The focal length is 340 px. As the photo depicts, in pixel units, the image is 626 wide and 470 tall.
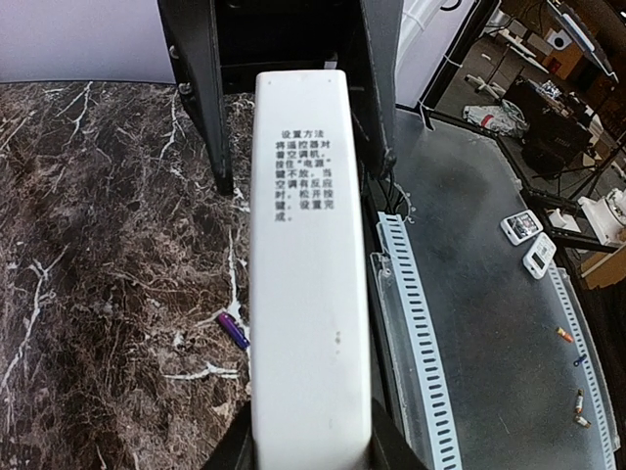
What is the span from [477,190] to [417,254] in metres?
0.261

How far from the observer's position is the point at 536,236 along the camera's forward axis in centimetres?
56.5

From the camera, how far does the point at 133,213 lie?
36.6cm

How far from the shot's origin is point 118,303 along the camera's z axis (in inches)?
11.90

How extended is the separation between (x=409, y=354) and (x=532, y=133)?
130.29 inches

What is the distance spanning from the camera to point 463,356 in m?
0.373

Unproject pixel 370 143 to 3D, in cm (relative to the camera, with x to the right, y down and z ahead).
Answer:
(2.3, -3.3, 11.6)

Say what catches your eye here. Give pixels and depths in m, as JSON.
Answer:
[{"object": "printed label", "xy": [301, 176], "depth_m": 0.086}]

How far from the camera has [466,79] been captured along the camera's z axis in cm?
332.3

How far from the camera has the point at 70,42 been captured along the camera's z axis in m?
0.475

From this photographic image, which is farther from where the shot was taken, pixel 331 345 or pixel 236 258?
pixel 236 258

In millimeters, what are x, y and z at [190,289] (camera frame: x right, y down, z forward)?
(-120, 55, 336)

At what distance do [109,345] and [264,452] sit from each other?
281mm

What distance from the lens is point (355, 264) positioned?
0.079 meters

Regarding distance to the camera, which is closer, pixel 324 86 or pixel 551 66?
pixel 324 86

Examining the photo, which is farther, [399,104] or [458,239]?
[399,104]

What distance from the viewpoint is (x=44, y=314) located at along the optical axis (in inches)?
10.48

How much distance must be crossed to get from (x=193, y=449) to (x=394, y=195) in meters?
0.436
